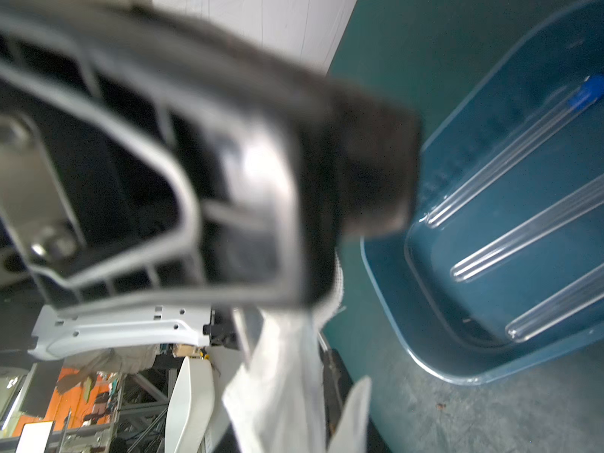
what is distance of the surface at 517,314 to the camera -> Approximately 20.8 centimetres
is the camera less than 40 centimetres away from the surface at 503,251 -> Yes
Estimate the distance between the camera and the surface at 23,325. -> Approximately 26.5 centimetres
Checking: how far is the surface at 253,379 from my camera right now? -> Approximately 8.0 centimetres
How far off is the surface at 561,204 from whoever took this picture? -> Approximately 20.1 centimetres
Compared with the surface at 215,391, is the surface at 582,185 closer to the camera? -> Yes
